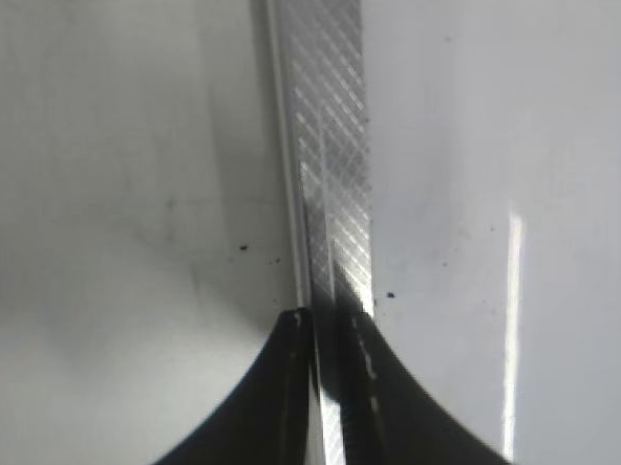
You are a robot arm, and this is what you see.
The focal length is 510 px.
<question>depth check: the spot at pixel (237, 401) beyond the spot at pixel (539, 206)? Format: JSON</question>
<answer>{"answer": false}</answer>
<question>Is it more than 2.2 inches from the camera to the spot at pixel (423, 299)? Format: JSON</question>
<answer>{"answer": true}</answer>
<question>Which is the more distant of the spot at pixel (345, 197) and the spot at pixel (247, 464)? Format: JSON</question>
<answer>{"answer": "spot at pixel (345, 197)"}</answer>
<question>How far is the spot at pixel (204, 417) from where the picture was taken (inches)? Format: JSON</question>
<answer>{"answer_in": 5.0}</answer>
